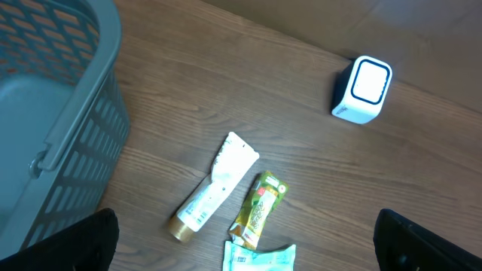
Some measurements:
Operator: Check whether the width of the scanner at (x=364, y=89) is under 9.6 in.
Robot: Yes.
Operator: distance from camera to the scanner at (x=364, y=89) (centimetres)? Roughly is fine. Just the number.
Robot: 51
